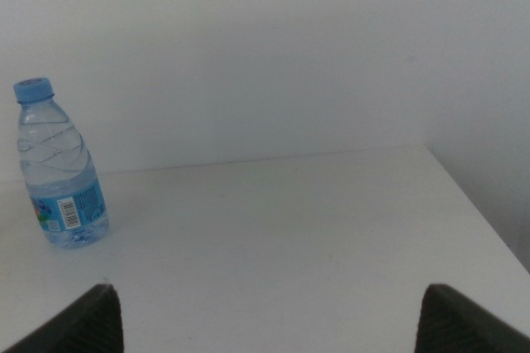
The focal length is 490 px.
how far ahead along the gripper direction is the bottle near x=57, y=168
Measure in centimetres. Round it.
34 centimetres
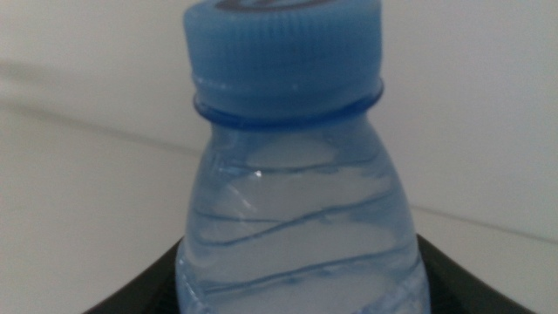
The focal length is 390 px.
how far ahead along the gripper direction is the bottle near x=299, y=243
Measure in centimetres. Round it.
13 centimetres
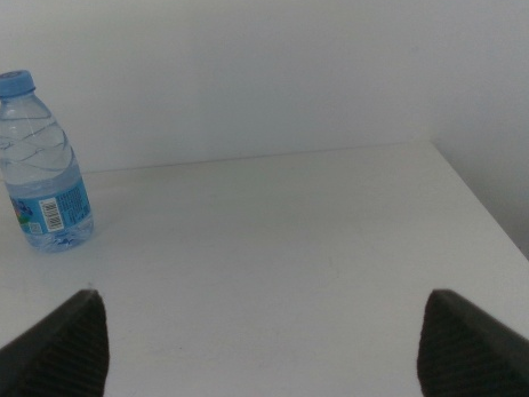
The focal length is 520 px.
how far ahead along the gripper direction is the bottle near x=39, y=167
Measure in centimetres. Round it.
34 centimetres
